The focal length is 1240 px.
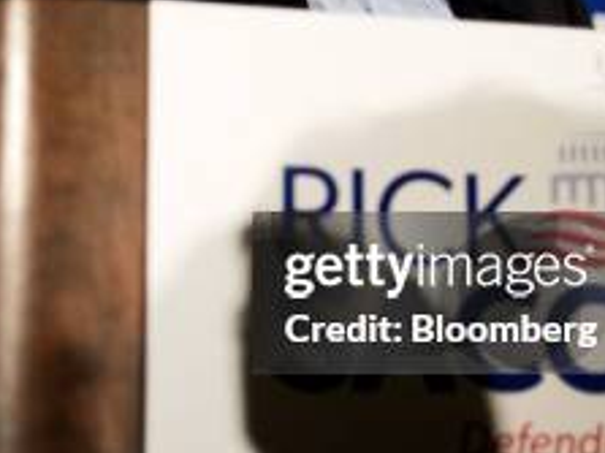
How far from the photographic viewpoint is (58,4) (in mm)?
707

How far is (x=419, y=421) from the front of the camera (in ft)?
2.49

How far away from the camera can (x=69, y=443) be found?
69 centimetres

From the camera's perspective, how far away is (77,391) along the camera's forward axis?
695mm

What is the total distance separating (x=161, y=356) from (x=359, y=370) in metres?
0.12

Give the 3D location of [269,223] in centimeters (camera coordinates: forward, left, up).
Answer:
(74, 2, 0)

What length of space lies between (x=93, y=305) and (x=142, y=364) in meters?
0.04

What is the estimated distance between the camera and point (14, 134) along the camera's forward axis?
0.70 m

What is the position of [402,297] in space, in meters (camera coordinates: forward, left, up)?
(0.77, -0.06, -0.04)

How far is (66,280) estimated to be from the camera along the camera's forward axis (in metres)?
0.70

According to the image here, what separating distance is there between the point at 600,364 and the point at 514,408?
7 centimetres

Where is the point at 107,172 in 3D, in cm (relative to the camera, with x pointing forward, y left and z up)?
(71, 11, 3)

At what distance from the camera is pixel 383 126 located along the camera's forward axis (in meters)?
0.76

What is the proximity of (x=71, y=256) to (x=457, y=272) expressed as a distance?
9.3 inches

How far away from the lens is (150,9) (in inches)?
28.5

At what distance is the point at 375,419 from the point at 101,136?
23cm

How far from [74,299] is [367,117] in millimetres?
206

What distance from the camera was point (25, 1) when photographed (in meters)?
0.71
